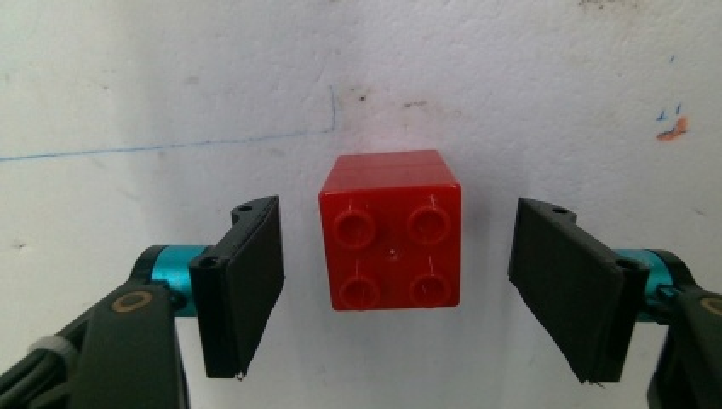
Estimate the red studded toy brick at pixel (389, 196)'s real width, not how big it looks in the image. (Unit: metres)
0.030 metres

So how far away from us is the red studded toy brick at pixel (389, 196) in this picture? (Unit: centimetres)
8.0 centimetres

